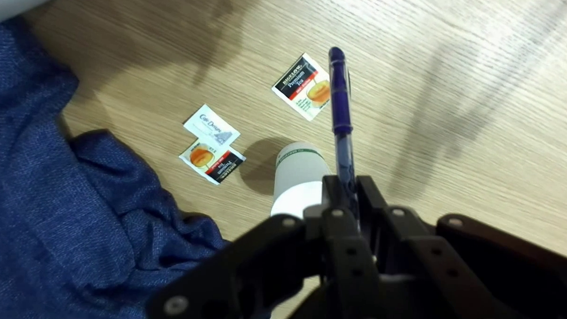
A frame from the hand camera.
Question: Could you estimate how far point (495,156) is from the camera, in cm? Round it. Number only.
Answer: 48

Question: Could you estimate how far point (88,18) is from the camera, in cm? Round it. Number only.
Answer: 35

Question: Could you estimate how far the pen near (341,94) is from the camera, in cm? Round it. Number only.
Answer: 18

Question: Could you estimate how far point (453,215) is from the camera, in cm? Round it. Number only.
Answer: 12

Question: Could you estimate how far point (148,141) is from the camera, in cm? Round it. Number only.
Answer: 42

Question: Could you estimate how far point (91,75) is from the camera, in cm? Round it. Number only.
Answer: 38

